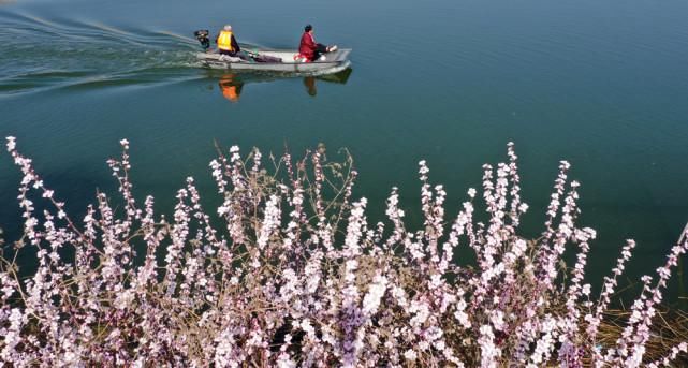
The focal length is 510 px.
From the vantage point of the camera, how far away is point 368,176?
10.0 m

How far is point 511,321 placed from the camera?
4492mm

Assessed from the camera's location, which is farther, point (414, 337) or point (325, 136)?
point (325, 136)

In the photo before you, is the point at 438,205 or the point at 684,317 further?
the point at 684,317

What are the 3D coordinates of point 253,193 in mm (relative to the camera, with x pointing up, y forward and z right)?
(-118, 6168, -1101)

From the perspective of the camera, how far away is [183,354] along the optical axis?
457 cm

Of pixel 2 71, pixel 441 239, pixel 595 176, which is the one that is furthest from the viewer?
pixel 2 71

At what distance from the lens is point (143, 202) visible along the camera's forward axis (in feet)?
30.9

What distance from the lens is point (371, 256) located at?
4871 mm

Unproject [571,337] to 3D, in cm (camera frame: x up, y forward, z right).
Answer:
(-134, 442, 199)

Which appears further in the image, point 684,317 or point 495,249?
point 684,317

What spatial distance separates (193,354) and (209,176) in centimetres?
623

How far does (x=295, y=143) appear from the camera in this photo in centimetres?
1148

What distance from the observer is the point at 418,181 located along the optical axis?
388 inches

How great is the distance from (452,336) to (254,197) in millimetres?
2401

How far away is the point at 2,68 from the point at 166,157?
8821 mm

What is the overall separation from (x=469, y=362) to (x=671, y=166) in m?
8.33

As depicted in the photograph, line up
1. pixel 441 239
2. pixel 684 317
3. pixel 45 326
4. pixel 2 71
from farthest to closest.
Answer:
1. pixel 2 71
2. pixel 441 239
3. pixel 684 317
4. pixel 45 326

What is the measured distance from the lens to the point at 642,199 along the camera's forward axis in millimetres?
9250

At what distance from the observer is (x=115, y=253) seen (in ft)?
17.0

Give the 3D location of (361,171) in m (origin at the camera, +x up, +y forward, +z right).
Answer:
(0.26, 10.23, 0.35)

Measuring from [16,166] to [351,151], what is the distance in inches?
278

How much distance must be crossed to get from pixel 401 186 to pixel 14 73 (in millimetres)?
12947
